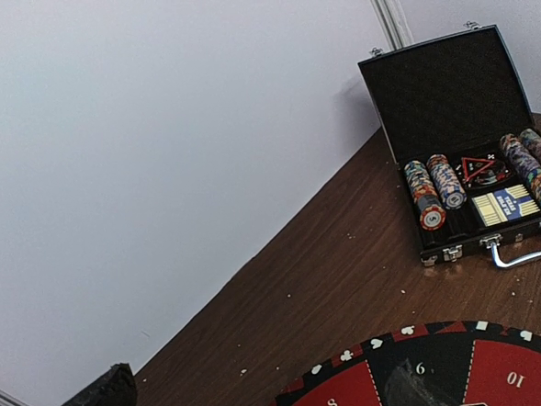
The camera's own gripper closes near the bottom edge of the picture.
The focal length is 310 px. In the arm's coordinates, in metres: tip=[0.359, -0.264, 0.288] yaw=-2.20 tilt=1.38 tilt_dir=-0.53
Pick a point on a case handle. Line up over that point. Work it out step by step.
Case handle: at (491, 242)
Going straight down, the gripper lands: below the picture
Offset right in the picture ≈ 0.209 m
Offset up in the picture ≈ 0.205 m
Picture right, in the arm's axes = (cos(yaw), sin(yaw)) = (cos(-2.20), sin(-2.20)) = (-0.589, -0.808)
Picture up, in the arm's axes = (-sin(yaw), cos(yaw)) = (0.808, -0.589)
Move = offset right × picture right + offset up × picture up = 0.209 × (-0.589, -0.808) + 0.205 × (0.808, -0.589) = (0.043, -0.290) m
Target = tip + move = (0.359, -0.264) + (0.043, -0.290) = (0.402, -0.554) m
Distance to move = √(0.043² + (-0.290)²) = 0.293 m
Lined up to begin with (within 0.02 m)? 0.293 ≥ 0.02, so no
